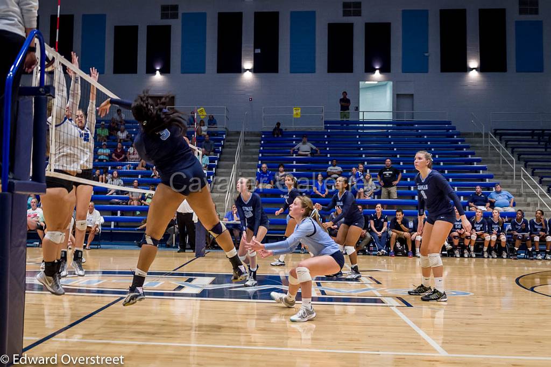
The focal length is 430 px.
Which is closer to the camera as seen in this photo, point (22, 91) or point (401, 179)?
point (22, 91)

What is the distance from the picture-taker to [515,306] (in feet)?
17.0

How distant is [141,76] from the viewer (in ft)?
67.9

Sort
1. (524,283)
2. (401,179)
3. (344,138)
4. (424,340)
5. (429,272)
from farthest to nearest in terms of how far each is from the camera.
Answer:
(344,138), (401,179), (524,283), (429,272), (424,340)

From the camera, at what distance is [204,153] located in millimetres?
16016

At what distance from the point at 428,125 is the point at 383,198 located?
6.60m

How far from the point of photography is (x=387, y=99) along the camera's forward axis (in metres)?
20.7

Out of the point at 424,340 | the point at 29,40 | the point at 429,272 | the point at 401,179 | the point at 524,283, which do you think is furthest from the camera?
the point at 401,179

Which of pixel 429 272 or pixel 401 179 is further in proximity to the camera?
pixel 401 179

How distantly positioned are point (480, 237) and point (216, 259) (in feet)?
24.1

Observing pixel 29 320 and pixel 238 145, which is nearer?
pixel 29 320

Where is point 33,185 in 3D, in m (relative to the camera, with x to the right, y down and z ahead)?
(-1.54, 0.02, 2.73)

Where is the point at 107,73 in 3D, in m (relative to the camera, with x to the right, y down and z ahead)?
(-8.12, -5.33, 20.77)

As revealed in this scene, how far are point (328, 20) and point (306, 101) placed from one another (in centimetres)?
394

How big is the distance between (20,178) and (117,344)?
4.85ft

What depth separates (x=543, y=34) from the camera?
63.3 ft

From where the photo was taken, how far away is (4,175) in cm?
250

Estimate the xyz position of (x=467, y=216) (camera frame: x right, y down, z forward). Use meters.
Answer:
(5.66, 0.96, 12.65)

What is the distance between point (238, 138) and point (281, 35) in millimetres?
5384

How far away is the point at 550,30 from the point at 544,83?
94.2 inches

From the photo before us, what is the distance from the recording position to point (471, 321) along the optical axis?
4379mm

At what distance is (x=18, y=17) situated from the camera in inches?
119

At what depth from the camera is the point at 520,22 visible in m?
19.4
